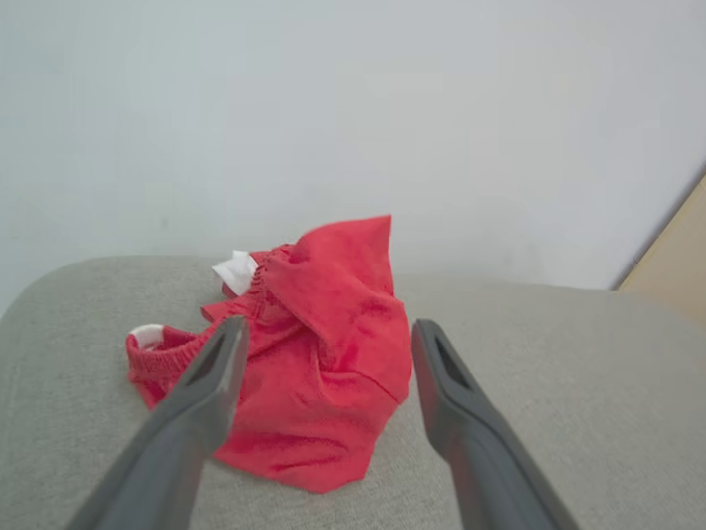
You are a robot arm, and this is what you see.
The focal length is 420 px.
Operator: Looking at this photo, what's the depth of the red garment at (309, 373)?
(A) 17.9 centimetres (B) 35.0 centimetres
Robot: (A) 17.9 centimetres
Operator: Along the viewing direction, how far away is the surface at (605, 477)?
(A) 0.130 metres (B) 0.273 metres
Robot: (B) 0.273 metres
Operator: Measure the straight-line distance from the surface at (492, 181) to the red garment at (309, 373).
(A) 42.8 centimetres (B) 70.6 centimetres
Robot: (B) 70.6 centimetres
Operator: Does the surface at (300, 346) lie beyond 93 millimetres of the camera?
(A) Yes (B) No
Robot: (A) Yes
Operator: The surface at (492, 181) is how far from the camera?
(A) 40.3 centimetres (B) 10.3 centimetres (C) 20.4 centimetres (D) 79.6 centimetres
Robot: (D) 79.6 centimetres
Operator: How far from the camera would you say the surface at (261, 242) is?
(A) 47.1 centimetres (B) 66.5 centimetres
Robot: (B) 66.5 centimetres
